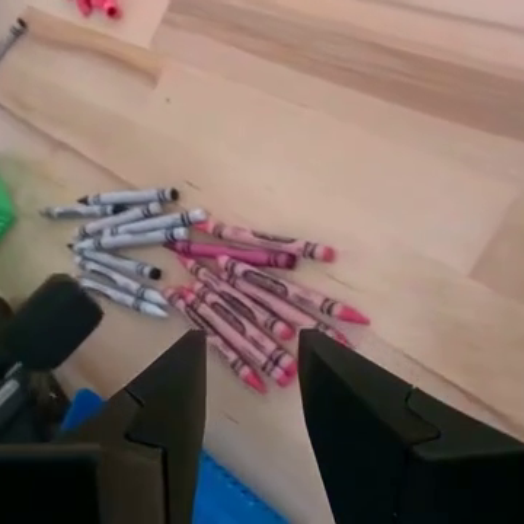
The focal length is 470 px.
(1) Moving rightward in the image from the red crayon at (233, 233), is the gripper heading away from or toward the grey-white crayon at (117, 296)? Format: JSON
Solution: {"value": "away from"}
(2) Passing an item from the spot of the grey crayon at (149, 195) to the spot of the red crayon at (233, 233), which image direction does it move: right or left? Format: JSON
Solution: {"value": "right"}
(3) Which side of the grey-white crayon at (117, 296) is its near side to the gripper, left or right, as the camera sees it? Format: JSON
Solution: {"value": "right"}
